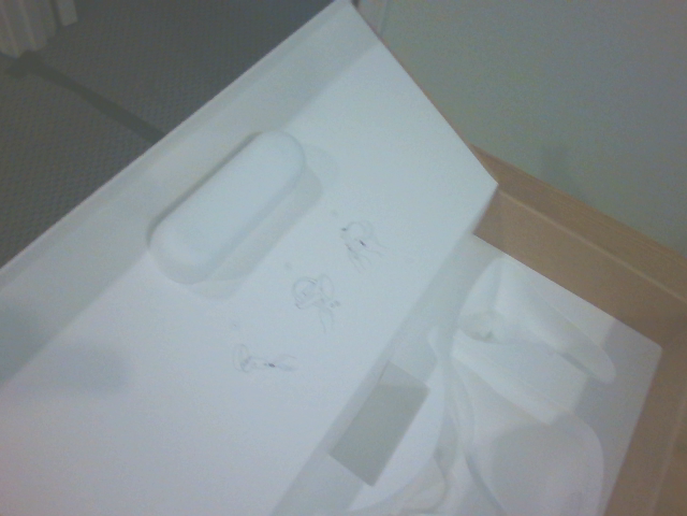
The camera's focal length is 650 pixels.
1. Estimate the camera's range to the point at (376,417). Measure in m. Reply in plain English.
Maybe 0.537 metres.
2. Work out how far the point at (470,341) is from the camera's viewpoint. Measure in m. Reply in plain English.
0.594 metres.
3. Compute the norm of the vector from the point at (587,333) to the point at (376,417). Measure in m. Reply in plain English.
Approximately 0.233 metres.
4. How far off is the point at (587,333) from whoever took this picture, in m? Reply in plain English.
Depth: 0.626 metres.
